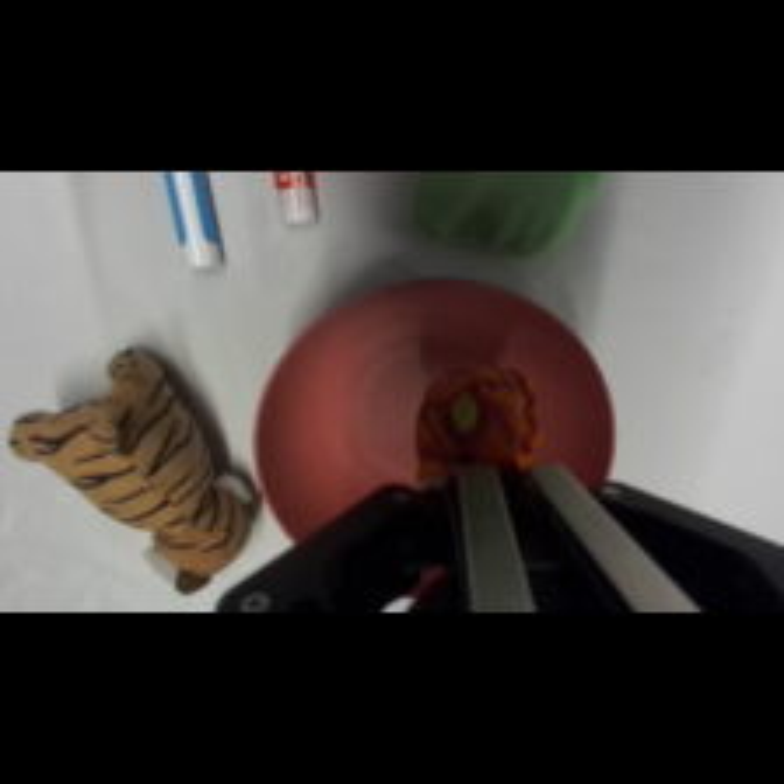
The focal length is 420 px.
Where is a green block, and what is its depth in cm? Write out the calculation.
Pixel: (509, 215)
Edge pixels: (414, 215), (579, 215)
Span in pixels = 579 − 414 = 165 px
Physical span ≈ 7.4 cm
Distance = focal length × physical span ÷ span in pixels = 420 × 7.4 ÷ 165 = 18.8 cm
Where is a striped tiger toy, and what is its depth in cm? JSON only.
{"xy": [134, 453], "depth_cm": 19.9}
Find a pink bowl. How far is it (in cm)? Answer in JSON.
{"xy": [337, 421], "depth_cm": 24.8}
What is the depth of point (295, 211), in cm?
20.5
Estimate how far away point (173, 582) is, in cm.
24.0
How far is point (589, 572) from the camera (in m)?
0.08
